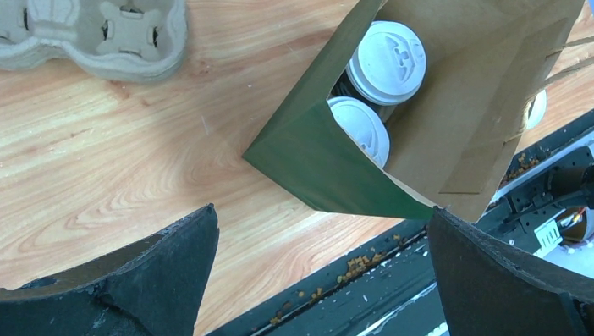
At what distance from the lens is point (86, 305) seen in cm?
6.9

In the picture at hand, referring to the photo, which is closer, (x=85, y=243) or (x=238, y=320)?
(x=85, y=243)

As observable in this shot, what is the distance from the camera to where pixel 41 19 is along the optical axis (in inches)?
12.84

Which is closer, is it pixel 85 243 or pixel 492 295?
pixel 492 295

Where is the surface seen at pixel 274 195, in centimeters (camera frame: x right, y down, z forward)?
(-2.6, 3.3, 43.9)

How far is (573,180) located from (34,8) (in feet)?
2.209

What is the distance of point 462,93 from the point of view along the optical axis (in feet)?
1.016

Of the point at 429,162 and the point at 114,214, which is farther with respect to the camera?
the point at 114,214

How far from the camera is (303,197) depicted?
0.410 meters

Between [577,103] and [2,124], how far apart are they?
806 millimetres

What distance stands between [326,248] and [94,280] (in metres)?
0.388

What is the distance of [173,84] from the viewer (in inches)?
16.57

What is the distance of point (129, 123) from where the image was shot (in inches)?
15.96

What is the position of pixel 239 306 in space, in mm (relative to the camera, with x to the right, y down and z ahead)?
(-65, 157, 417)

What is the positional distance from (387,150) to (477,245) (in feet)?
0.837

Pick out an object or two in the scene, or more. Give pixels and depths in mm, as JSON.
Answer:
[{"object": "bag", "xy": [316, 163], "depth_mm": 267}]

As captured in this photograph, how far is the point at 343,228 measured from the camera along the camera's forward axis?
1.505 ft

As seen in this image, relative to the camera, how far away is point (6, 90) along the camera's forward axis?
1.244ft
